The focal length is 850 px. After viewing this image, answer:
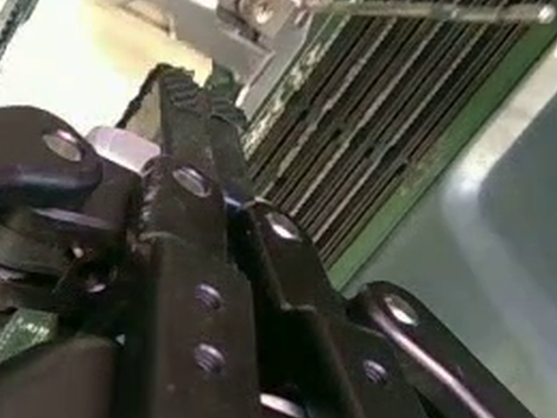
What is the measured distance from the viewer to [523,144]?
22.0 centimetres

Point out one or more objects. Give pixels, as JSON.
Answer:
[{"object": "thin wire lever", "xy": [438, 11]}]

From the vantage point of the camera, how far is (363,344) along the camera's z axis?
0.103 metres

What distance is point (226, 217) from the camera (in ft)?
0.439

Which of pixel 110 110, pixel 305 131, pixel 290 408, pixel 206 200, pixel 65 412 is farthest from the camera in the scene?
pixel 305 131

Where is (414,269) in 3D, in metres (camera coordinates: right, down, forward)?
(0.034, 0.015, 0.227)

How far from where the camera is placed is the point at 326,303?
4.61 inches

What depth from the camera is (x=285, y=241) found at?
0.129 meters

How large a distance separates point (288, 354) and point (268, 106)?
115mm

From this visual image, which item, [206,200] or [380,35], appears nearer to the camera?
[206,200]

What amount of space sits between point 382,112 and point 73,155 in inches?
4.71

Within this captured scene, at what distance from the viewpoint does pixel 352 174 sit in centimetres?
22.5

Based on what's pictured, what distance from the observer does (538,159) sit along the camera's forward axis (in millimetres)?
212

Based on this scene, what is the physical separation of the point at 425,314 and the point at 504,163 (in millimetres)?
102

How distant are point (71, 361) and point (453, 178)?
16.3 centimetres

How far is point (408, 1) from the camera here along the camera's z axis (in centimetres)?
20.4

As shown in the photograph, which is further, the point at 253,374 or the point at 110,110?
the point at 110,110

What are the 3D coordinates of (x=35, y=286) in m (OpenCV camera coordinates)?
(-0.031, 0.010, 0.107)
